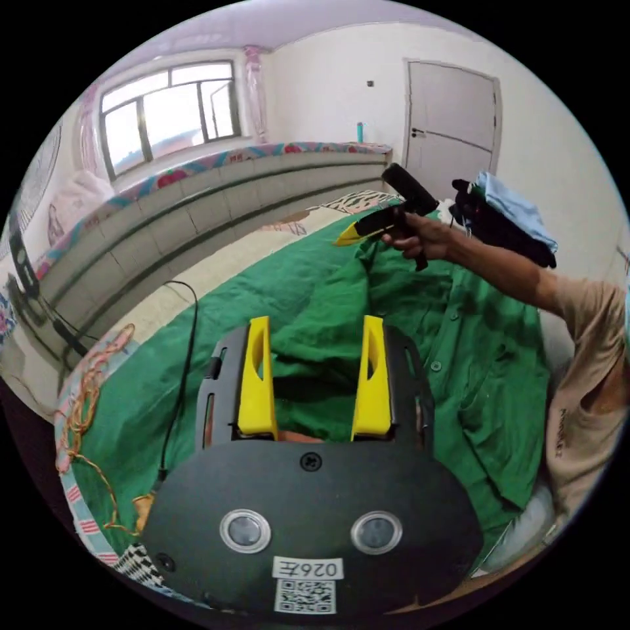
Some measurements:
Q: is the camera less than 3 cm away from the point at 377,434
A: No.
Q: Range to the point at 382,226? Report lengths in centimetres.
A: 27 cm.
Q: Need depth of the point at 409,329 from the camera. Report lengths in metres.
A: 0.31 m.
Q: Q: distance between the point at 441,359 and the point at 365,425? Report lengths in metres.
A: 0.27 m.
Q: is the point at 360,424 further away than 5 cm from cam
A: Yes.
